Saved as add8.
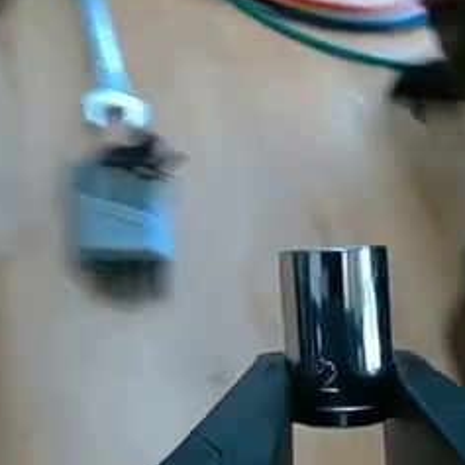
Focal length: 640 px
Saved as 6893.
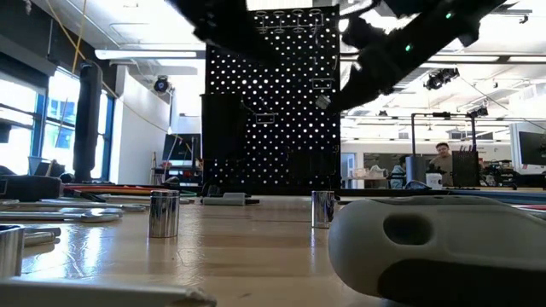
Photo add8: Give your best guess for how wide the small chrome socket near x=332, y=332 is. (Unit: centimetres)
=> 1.6 centimetres.
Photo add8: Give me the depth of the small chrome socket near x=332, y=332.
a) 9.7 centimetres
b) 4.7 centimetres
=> a) 9.7 centimetres
